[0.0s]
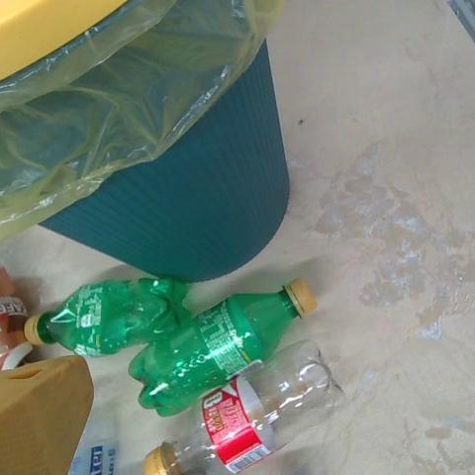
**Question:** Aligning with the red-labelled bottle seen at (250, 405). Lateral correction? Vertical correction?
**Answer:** left: 2.5 cm, down: 16.3 cm

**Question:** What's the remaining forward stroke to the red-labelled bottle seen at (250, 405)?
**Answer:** 12.6 cm

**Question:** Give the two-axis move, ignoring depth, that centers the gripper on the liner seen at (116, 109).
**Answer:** left: 6.6 cm, up: 4.8 cm

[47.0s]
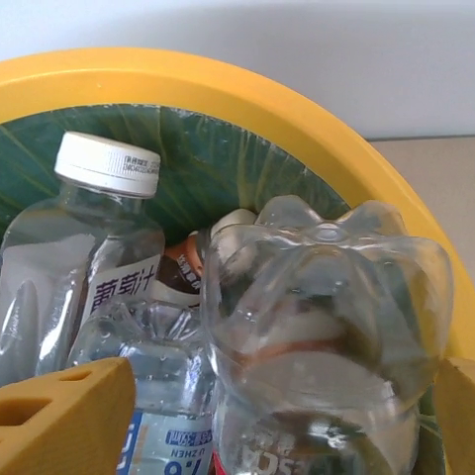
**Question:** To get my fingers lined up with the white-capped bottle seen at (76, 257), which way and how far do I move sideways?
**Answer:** left: 7.9 cm

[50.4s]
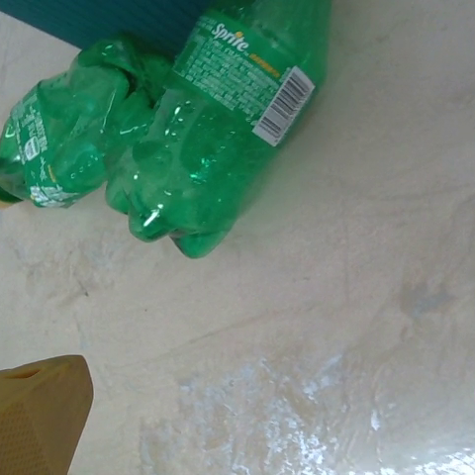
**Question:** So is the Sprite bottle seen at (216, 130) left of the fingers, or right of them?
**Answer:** left

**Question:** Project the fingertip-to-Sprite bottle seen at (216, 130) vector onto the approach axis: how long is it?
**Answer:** 9.0 cm

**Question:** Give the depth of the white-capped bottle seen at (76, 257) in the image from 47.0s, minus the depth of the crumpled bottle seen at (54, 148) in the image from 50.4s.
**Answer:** -6.6 cm

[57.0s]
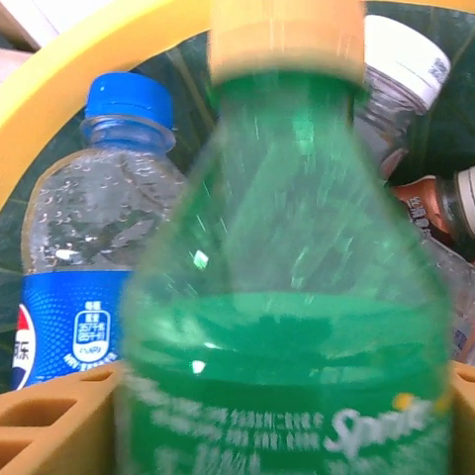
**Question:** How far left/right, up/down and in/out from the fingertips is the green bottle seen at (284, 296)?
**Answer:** left: 0.0 cm, up: 3.4 cm, back: 1.6 cm

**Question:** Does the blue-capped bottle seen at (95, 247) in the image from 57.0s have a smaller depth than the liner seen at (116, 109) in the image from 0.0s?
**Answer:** yes

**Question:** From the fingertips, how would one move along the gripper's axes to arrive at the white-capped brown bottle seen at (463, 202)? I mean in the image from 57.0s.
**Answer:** right: 8.0 cm, up: 0.7 cm, forward: 9.6 cm

